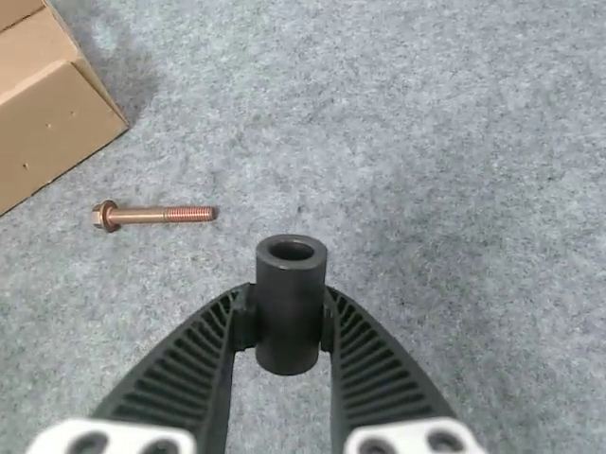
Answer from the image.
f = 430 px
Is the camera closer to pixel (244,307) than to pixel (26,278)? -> Yes
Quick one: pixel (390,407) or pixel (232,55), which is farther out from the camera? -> Pixel (232,55)
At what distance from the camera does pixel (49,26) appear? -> 37.1 cm
